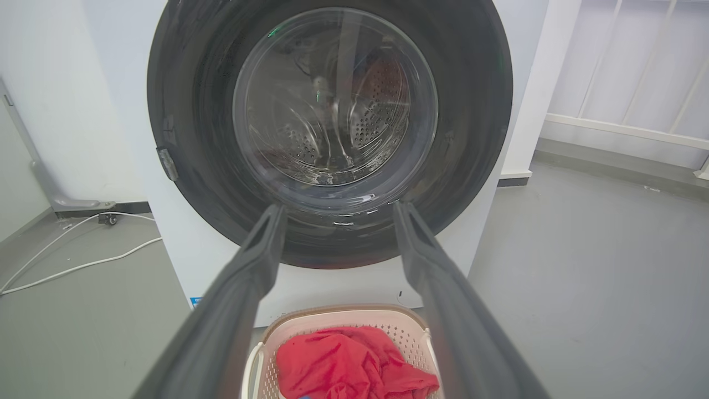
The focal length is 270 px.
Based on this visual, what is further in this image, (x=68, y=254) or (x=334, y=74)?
(x=68, y=254)

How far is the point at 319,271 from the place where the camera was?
0.543 m

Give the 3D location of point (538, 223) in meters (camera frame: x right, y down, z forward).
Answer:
(0.707, 0.119, 1.014)

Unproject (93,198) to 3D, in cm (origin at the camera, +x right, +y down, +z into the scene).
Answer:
(-98.1, 2.6, 99.6)

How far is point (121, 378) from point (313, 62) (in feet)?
2.377

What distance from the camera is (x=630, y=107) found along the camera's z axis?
1.420 meters

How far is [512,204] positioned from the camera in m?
1.126

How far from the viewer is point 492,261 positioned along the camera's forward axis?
841mm

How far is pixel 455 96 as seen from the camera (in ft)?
1.245

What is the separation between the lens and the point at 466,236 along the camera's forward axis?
55.9 cm

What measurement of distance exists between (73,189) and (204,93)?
41.22 inches

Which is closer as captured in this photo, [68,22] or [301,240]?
[301,240]

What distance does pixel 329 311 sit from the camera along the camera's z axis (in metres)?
0.515

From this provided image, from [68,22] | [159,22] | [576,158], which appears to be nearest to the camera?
[159,22]

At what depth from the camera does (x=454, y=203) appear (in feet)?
1.460

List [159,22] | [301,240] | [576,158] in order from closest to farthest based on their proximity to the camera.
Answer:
[159,22] → [301,240] → [576,158]

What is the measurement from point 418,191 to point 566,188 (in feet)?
3.941

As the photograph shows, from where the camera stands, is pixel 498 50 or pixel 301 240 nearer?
pixel 498 50

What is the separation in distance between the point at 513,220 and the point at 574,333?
470mm

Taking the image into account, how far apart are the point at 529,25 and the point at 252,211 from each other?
491 millimetres

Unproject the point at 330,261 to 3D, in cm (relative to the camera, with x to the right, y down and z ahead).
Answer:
(-3.7, 12.3, 47.6)

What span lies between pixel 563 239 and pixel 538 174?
558 millimetres

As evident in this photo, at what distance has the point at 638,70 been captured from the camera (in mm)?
1331
